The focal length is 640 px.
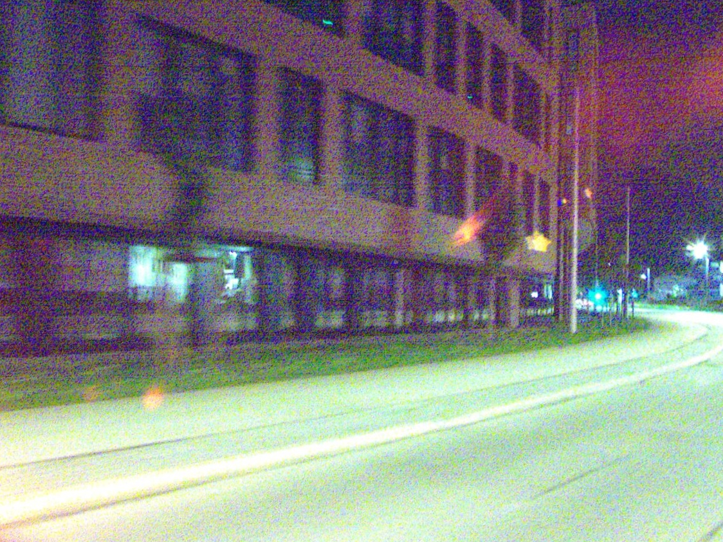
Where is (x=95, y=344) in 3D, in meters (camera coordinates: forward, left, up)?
(14.21, 6.20, -1.66)

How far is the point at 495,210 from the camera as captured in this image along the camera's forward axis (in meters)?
20.6

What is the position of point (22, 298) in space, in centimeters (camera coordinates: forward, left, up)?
(1292, 731, -56)

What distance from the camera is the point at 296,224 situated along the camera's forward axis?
1674cm

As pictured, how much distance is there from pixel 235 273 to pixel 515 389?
10.1 metres

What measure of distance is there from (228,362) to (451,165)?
1381 centimetres

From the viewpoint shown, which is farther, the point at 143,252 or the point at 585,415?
the point at 143,252

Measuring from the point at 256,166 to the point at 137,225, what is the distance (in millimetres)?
3261

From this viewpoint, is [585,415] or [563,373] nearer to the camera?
[585,415]

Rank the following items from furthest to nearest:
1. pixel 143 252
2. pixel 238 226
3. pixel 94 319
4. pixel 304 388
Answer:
pixel 94 319 > pixel 143 252 > pixel 238 226 > pixel 304 388

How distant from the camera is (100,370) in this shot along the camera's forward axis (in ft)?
32.5

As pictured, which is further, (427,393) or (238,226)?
(238,226)

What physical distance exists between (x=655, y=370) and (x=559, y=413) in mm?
6045

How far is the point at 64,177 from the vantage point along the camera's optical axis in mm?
11858

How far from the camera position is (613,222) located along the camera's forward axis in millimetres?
33645

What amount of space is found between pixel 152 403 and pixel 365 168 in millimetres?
14877

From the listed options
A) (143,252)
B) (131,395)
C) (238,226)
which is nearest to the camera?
(131,395)

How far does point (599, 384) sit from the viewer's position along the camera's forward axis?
37.6ft

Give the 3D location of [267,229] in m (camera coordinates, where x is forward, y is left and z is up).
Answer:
(15.92, 2.37, 1.01)

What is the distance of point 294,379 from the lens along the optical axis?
35.2 ft

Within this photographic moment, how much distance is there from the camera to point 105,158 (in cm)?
1254

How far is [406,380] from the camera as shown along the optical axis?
10.9 metres

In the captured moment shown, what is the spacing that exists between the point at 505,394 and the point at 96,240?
9.78m
